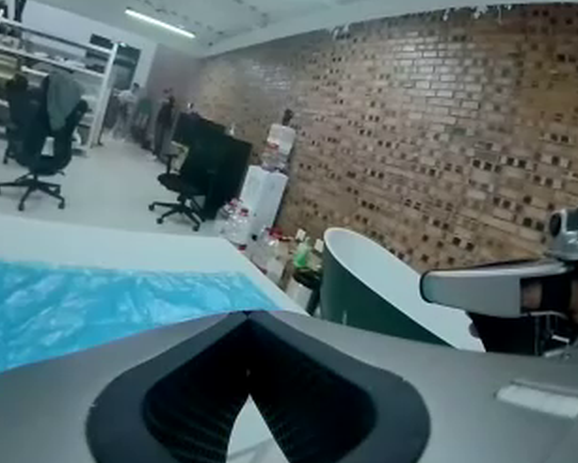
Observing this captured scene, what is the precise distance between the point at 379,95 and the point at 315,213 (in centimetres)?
111.4

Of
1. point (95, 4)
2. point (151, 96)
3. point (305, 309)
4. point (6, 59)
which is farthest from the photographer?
point (151, 96)

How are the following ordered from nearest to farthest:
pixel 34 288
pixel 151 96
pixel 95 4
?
pixel 34 288 < pixel 95 4 < pixel 151 96

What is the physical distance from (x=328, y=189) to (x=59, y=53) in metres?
4.684

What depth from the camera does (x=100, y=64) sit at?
3456mm

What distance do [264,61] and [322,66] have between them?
3.550 ft

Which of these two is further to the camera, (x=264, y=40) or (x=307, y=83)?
(x=264, y=40)

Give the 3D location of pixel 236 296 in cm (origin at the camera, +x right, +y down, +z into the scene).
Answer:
(-11.1, 14.4, 62.2)

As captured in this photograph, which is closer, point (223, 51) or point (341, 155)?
point (341, 155)

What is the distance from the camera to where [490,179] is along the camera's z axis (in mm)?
1524

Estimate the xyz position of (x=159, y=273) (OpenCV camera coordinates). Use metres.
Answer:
(-0.273, 0.100, 0.579)

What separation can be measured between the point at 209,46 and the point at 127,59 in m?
1.619

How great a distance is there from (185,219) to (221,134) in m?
1.021

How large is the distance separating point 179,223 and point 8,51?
3749 mm

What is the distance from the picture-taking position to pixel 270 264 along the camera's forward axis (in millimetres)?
2087

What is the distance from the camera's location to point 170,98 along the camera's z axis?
4.432m

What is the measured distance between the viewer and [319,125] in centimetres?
248.9

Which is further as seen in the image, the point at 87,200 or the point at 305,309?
the point at 87,200

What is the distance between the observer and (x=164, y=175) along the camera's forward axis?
266.4 centimetres

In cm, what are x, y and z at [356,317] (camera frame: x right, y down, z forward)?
(33.3, 42.2, 143.3)

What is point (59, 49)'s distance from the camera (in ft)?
9.751

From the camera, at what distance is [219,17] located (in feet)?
11.021

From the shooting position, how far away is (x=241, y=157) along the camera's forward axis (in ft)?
10.241
